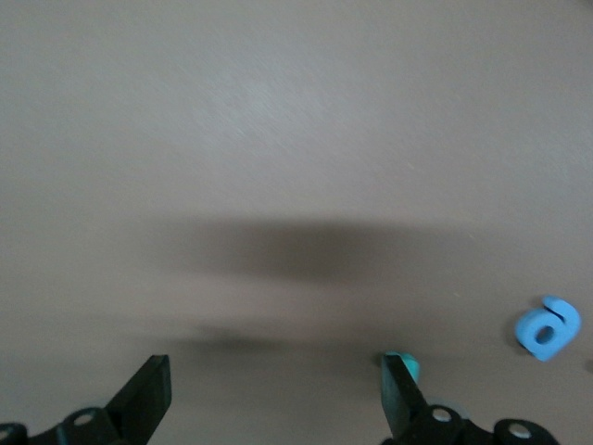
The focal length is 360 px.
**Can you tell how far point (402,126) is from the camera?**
~18.7 cm

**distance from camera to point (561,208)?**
~19.4 cm

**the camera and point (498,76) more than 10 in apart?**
No

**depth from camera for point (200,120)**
~18.6 cm

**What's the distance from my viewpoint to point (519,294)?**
~20.1 cm

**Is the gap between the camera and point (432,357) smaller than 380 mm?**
Yes

